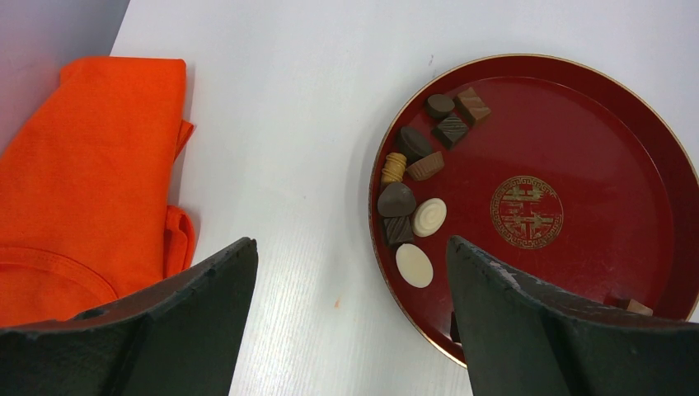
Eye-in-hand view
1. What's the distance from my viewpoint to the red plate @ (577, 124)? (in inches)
About 14.0 in.
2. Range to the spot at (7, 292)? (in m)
Somewhere near 0.289 m.
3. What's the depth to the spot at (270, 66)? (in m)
0.365 m.
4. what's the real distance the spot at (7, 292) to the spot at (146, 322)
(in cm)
33.1 cm or so.
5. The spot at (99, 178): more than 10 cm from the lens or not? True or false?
true
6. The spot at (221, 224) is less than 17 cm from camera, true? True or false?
false
